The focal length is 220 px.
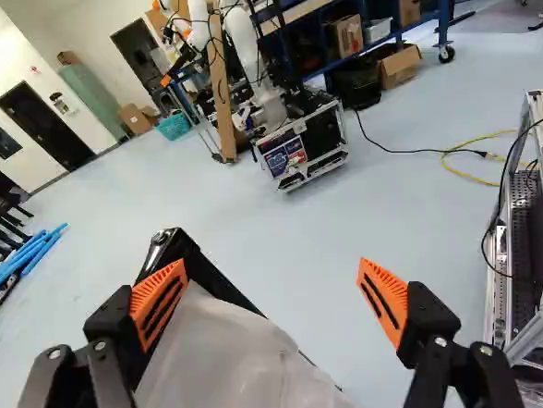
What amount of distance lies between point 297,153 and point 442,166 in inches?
31.66

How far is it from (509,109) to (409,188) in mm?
868

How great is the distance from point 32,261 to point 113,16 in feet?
19.63

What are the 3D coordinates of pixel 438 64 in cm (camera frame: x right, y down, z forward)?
(158.1, -132.2, 211.8)

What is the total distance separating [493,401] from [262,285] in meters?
1.08

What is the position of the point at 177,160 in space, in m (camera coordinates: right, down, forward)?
(-1.308, -0.601, 3.113)

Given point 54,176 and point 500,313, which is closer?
point 500,313

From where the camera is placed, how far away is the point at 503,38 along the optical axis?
201.6 centimetres

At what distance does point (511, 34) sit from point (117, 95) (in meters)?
7.79

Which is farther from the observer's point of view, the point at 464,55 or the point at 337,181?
the point at 464,55

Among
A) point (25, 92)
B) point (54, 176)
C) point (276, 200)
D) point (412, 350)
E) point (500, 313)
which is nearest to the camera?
point (412, 350)

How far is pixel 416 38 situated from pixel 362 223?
10.448ft

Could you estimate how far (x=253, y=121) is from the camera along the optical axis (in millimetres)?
1403

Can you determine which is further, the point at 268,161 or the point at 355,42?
the point at 355,42

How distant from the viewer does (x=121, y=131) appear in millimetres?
6067

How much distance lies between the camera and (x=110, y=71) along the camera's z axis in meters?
5.85

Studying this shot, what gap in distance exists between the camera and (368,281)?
0.521ft

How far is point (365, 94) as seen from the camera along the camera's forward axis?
2007 mm

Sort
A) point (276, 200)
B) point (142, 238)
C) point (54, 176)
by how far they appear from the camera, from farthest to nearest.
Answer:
point (54, 176) → point (142, 238) → point (276, 200)

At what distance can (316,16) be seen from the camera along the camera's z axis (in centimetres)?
185.2

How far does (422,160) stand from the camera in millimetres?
1299

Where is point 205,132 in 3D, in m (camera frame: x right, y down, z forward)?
(-1.055, -1.130, 3.588)

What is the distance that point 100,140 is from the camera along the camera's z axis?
5795 mm
